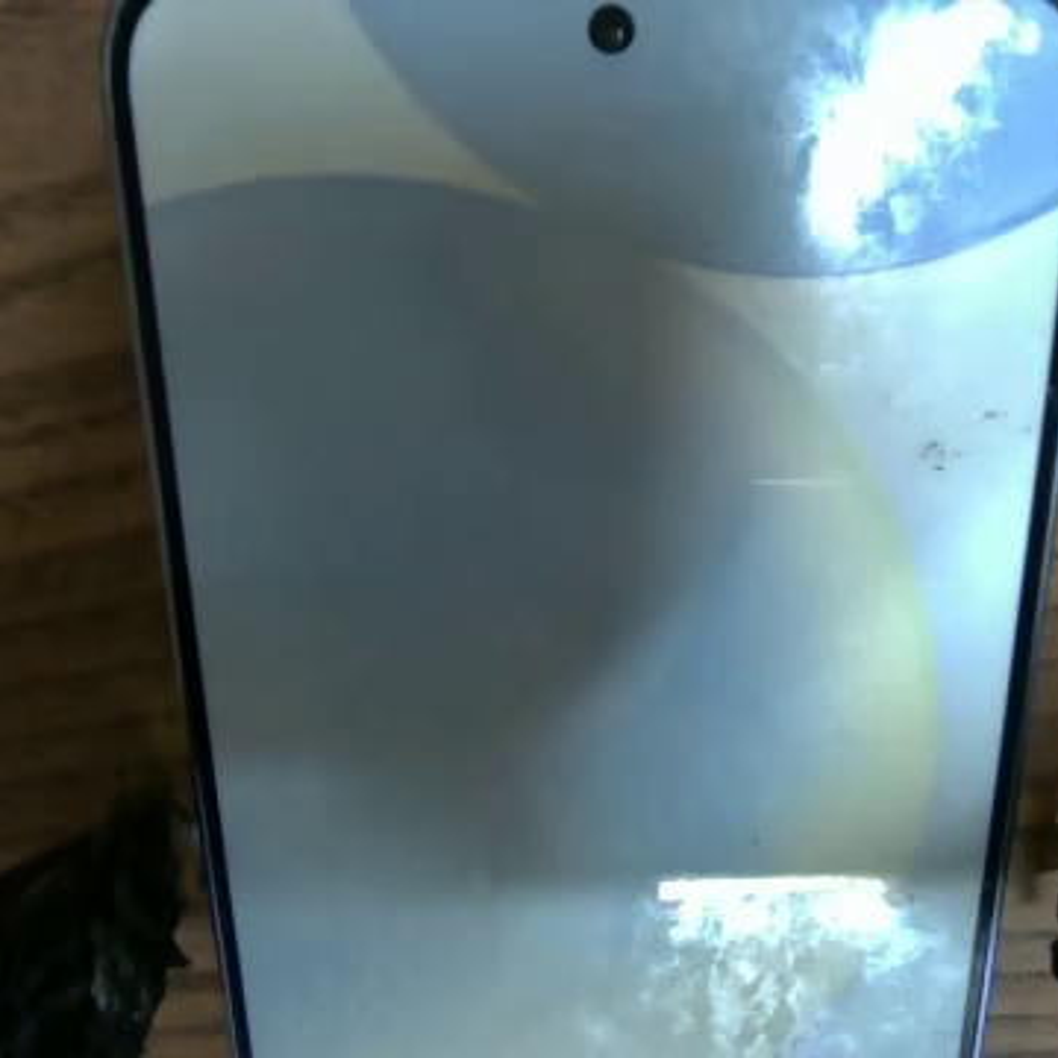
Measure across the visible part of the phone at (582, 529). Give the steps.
True span ≈ 7.9 cm
Endpoints: (163, 529), (1050, 529)
Apparent span = 1050 - 163 = 887 px
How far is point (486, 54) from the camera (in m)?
0.072
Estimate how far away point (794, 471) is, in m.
0.082
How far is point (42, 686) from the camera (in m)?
0.092
